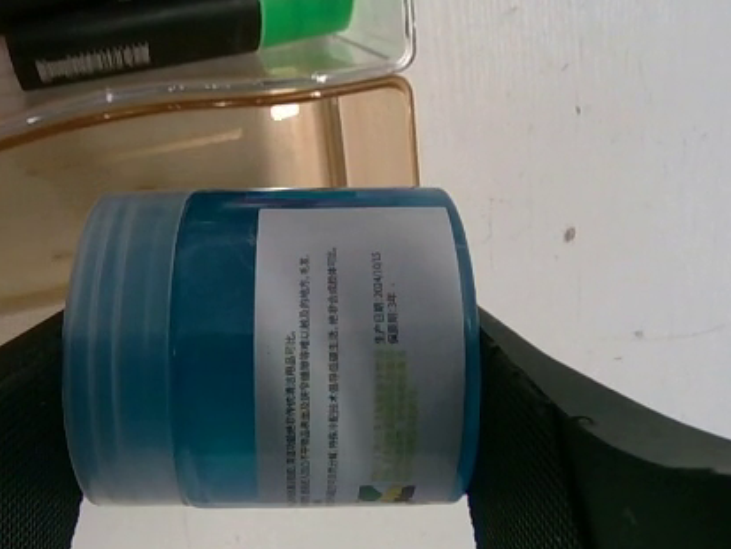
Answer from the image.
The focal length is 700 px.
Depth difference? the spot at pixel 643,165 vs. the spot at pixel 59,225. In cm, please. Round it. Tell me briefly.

Looks like 7 cm.

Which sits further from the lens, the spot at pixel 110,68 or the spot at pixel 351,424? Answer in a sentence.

The spot at pixel 110,68 is farther.

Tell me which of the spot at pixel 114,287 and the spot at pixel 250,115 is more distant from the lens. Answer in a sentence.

The spot at pixel 250,115 is the more distant one.

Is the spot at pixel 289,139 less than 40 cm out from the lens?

Yep

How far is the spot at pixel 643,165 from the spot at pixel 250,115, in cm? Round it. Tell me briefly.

Just about 17 cm.

